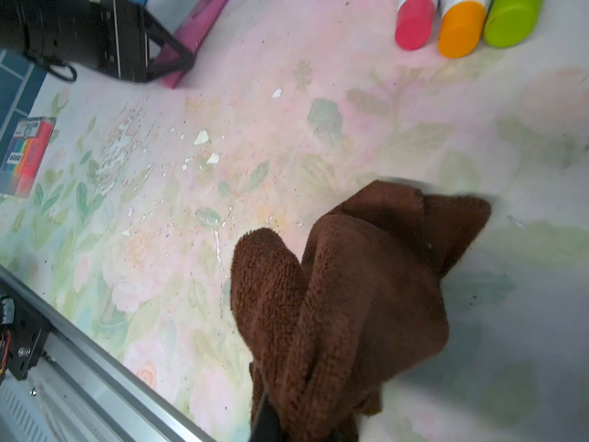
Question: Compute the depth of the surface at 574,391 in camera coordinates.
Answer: 13.7 centimetres.

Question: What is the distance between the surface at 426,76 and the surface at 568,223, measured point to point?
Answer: 13.4 centimetres.

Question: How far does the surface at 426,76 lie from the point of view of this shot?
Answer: 20.6 centimetres.

